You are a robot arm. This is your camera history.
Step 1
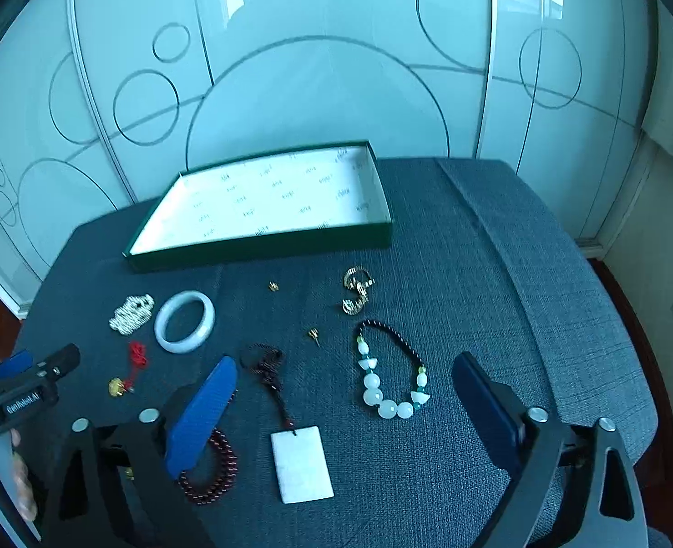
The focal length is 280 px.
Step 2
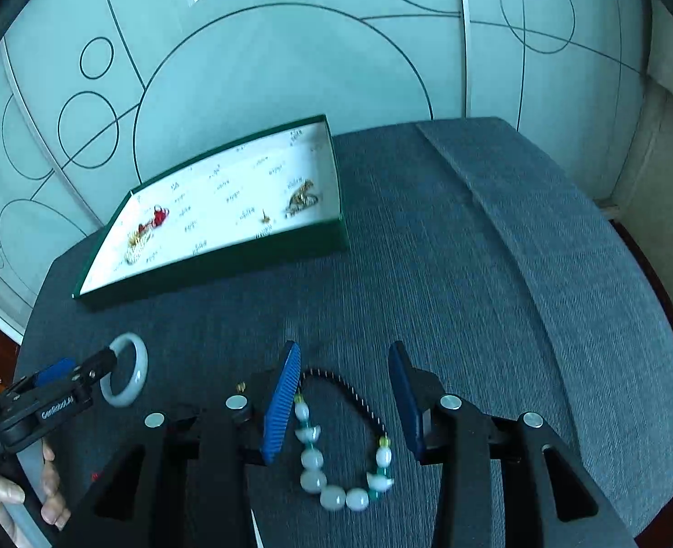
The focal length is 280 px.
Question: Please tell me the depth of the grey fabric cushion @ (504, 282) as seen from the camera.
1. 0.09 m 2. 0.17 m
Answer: 2

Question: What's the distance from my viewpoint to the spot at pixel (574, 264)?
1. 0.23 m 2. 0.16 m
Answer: 2

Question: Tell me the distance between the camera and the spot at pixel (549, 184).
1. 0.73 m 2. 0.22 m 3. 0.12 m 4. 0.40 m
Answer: 2

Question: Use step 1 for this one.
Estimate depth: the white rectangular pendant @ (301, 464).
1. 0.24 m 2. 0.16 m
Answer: 2

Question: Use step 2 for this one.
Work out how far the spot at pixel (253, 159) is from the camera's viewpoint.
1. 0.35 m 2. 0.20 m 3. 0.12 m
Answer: 1

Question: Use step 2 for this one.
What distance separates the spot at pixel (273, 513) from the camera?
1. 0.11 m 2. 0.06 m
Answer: 1

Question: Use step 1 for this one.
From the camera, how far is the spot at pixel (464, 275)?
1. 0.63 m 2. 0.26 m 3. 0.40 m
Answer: 2

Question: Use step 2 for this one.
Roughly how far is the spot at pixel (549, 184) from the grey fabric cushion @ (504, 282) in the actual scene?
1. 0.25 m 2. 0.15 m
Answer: 2

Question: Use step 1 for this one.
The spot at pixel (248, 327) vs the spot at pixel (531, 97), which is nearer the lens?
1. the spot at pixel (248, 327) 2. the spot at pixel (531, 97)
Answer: 1

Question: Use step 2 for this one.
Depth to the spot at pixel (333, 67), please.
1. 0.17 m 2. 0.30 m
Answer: 2

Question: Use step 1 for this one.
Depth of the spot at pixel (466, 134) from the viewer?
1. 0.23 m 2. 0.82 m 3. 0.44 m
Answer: 3

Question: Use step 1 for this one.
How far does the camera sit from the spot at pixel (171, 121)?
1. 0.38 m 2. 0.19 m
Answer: 1

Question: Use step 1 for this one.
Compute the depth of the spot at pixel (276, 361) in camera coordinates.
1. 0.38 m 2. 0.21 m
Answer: 2

